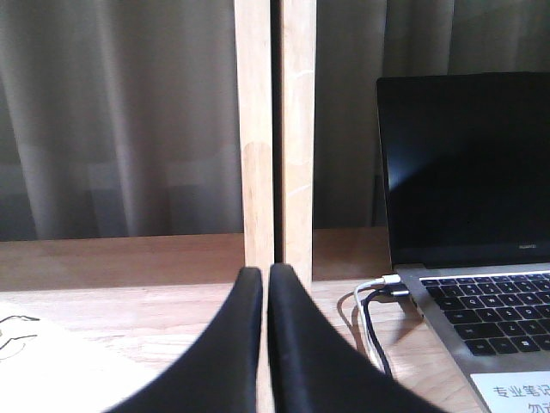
(1) how much further is point (94, 76) than point (444, 377) from the cam
Measure in inches. Round it.
Solution: 10
(2) Less than 10 in between the lens and point (45, 75)?
Solution: no
(3) What's the camera's distance to point (382, 133)? Measure in inches. Round it.
Solution: 19
(4) Which of point (322, 348) or point (494, 199) is the shorter distance from the camera?
Solution: point (322, 348)
(5) Would you say point (209, 66) sits under 10 in away from the camera?
Solution: no
